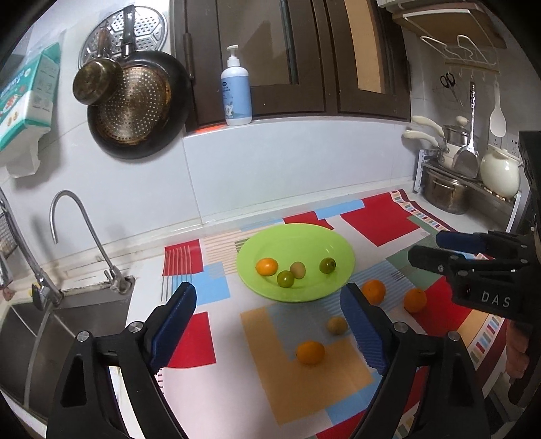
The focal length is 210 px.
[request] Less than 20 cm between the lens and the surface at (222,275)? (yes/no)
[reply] no
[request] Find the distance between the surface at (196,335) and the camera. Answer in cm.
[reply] That's 26.6 cm.
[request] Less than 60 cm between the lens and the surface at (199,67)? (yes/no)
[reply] yes
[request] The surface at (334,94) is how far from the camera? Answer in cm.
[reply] 46.3 cm.
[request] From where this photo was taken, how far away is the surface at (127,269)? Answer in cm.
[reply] 41.1 cm from the camera.
